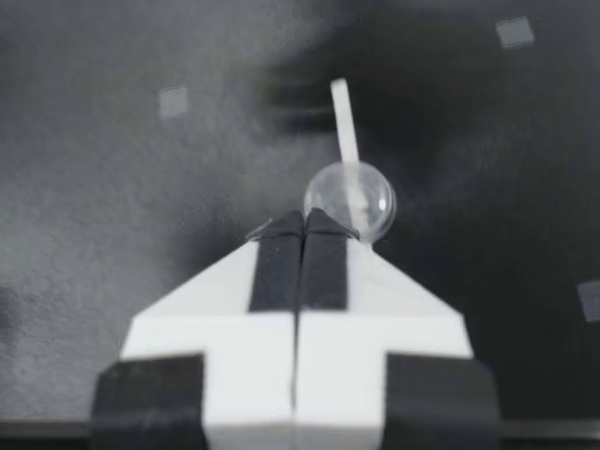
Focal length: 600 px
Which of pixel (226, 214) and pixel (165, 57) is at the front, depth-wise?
pixel (226, 214)
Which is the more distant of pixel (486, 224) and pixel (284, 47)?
pixel (284, 47)
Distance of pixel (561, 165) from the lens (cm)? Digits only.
31.8
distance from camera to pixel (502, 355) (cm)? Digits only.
28.3
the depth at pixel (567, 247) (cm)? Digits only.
29.9
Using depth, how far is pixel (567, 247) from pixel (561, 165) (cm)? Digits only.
4.8
